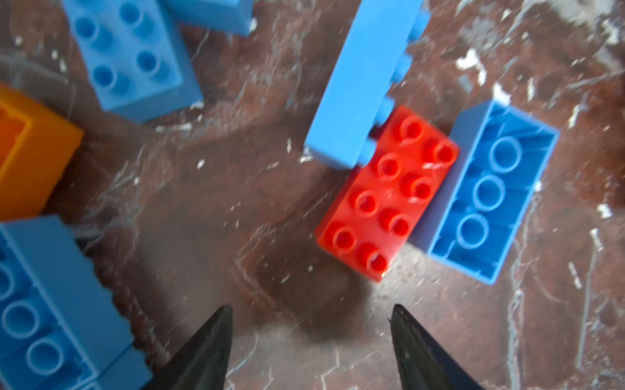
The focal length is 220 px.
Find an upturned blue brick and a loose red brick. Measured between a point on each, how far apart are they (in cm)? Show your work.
Upturned blue brick: at (487, 192), depth ≈ 9.4 cm
Loose red brick: at (385, 192), depth ≈ 9.2 cm
Difference in the image plane ≈ 4.5 cm
Depth difference = 9.4 - 9.2 = 0.2 cm
Straight-line distance = sqrt(difference in the image plane^2 + depth difference^2) = sqrt(4.5^2 + 0.2^2) = 4.5 cm
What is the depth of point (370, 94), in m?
0.077
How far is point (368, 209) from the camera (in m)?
0.090
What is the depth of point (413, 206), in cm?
9.3
